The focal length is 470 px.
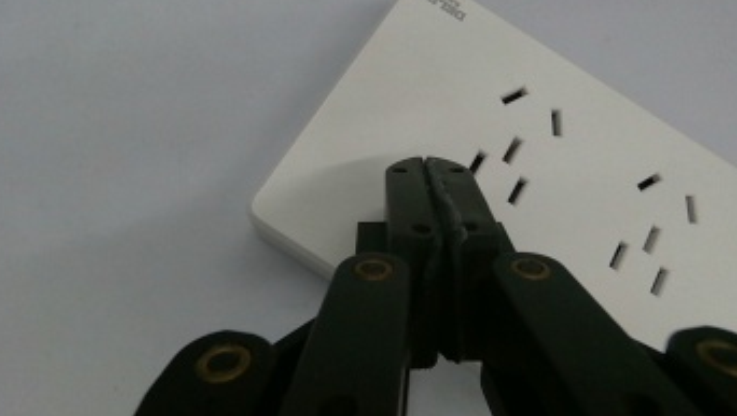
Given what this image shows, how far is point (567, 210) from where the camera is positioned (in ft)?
0.39

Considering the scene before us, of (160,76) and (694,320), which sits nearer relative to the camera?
(694,320)

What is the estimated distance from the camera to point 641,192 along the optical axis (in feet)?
0.40

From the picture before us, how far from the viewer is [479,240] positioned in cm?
7.7

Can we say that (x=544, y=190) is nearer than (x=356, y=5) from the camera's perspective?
Yes

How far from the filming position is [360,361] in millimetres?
57

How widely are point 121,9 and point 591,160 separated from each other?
147 millimetres

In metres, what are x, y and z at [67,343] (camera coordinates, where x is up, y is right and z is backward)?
(-0.035, -0.078, -0.125)

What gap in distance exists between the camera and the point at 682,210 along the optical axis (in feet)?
0.40

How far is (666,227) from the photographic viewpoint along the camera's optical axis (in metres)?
0.12

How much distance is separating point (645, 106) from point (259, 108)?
0.429 ft

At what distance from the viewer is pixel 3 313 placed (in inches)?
4.93

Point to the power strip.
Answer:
[582, 184]

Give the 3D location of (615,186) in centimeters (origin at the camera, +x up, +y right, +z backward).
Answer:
(0.6, 6.7, -12.2)

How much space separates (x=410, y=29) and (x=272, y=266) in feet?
0.25

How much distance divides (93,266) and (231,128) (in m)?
0.05

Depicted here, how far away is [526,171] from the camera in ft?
0.40
